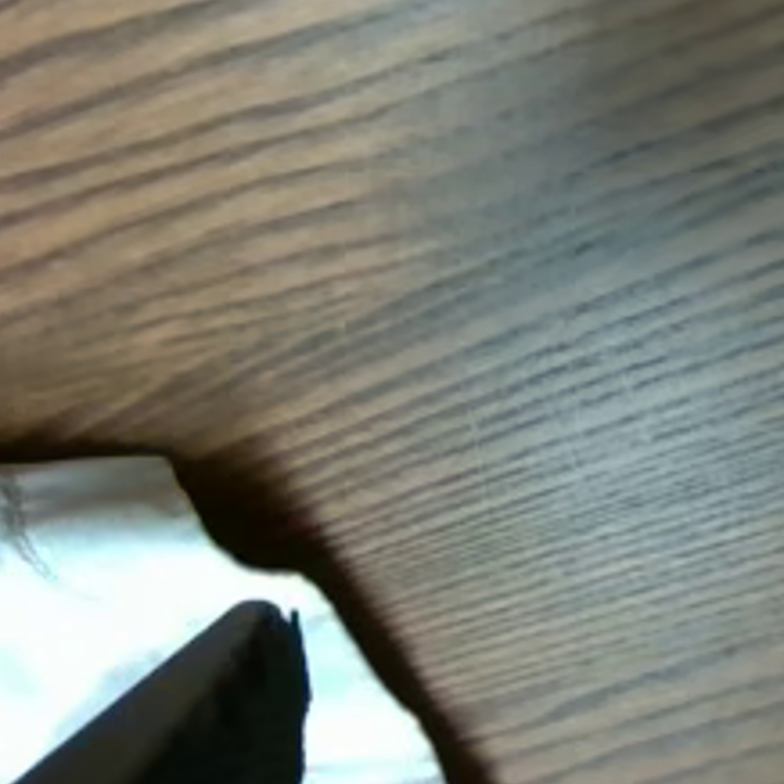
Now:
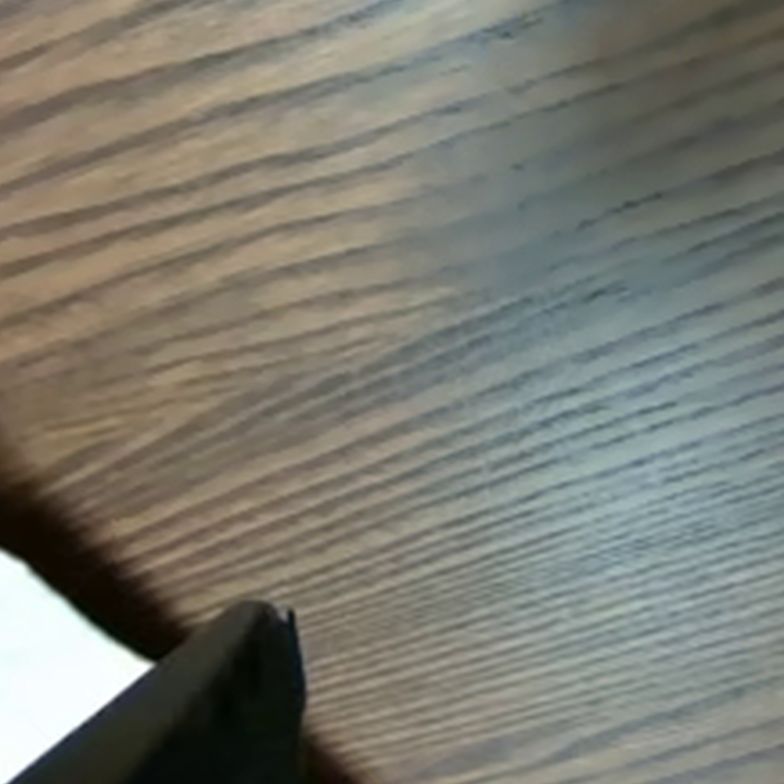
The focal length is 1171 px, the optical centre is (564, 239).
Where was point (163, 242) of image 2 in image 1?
[144, 197]
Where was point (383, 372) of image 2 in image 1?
[369, 328]
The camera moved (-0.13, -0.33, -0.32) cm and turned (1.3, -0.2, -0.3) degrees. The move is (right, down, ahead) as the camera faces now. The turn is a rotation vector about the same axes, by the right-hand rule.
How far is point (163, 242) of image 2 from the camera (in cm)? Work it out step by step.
Same point in image 1: (144, 197)
Lens distortion: small
Without the rotation = (144, 197) rotated by (-1.3, 0.2, 0.3) degrees = (149, 221)
Disparity in y = 221 - 242 = -21 px
Pixels from centre = 221 - 239 = -18 px
Depth = (focal length * move down - pixels from centre * move ahead) / disparity = (1171 * (-0.33) - (-18) * (-0.32)) / (-21) = (-386.43 - 5.76) / (-21) = -392.19 / (-21) = 18.7 cm
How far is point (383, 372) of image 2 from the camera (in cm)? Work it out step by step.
Same point in image 1: (369, 328)
Lens distortion: small
Without the rotation = (369, 328) rotated by (-1.3, 0.2, 0.3) degrees = (372, 354)
Disparity in y = 354 - 372 = -18 px
Pixels from centre = 354 - 239 = 115 px
Depth = (focal length * move down - pixels from centre * move ahead) / disparity = (1171 * (-0.33) - 115 * (-0.32)) / (-18) = (-386.43 - (-36.8)) / (-18) = -349.63 / (-18) = 19.4 cm
